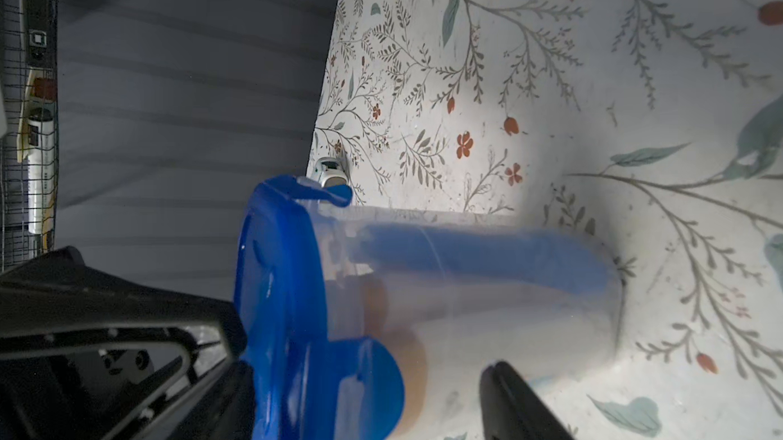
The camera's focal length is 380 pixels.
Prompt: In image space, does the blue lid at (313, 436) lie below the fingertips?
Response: yes

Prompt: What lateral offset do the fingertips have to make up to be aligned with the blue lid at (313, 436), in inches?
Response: left: 0.5 in

